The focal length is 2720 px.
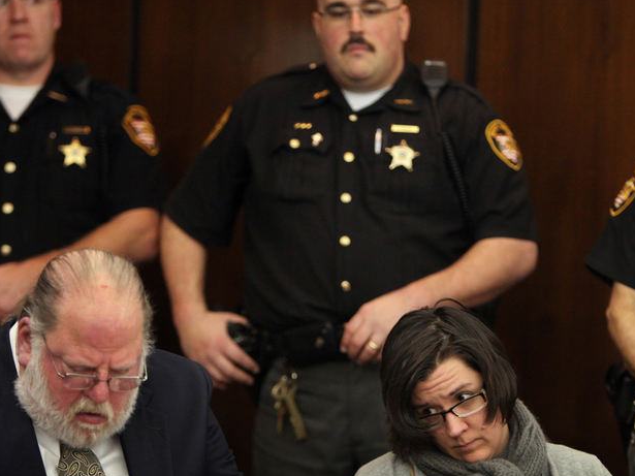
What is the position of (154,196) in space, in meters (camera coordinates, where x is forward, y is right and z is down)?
(8.66, -0.52, -0.13)

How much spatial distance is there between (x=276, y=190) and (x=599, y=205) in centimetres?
148

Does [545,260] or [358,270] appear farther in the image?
[545,260]

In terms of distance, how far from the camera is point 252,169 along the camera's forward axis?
8188 millimetres

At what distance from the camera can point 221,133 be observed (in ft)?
27.3

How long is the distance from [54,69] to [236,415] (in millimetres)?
1591

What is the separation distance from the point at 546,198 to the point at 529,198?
1.24 m

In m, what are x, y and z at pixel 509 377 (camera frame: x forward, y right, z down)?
(5.55, 0.39, 0.29)

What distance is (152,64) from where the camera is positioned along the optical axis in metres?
10.2

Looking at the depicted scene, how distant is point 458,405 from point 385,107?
2700 mm

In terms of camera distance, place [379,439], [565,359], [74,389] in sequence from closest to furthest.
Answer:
[74,389] → [379,439] → [565,359]

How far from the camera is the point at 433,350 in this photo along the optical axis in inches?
216

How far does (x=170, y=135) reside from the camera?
10151mm

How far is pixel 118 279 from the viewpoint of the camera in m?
5.17

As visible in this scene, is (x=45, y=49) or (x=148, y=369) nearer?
(x=148, y=369)

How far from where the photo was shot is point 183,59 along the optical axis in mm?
10138

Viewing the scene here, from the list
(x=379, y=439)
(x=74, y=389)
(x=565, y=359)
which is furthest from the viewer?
(x=565, y=359)

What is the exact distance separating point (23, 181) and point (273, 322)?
3.88 feet

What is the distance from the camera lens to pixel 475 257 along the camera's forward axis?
25.1 feet

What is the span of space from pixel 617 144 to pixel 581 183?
194 millimetres

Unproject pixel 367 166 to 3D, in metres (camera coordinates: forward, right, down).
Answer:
(7.92, 0.14, -0.21)

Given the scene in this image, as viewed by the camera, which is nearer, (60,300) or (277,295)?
(60,300)

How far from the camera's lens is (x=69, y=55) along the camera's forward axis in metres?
10.4
